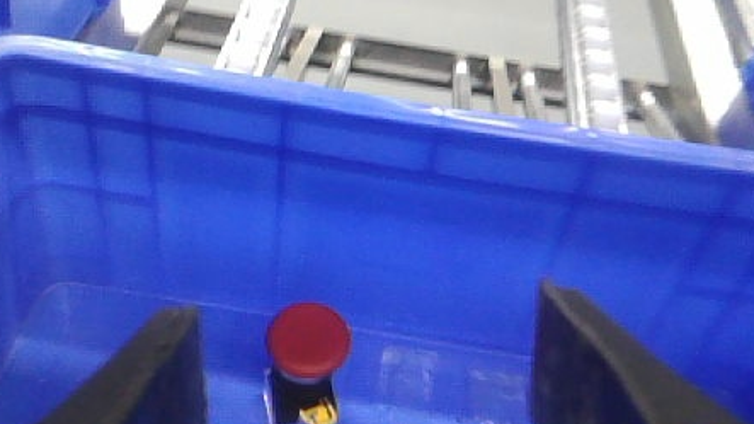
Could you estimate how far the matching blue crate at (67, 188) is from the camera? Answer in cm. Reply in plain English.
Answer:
The distance between the lens and the matching blue crate at (67, 188) is 41.9 centimetres.
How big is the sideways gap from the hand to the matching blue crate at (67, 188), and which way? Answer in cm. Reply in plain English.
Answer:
Lining my fingers up with the matching blue crate at (67, 188) takes a sideways move of 14.4 centimetres left.
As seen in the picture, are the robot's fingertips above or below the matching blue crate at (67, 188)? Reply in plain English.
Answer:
In the picture, the robot's fingertips are below the matching blue crate at (67, 188).
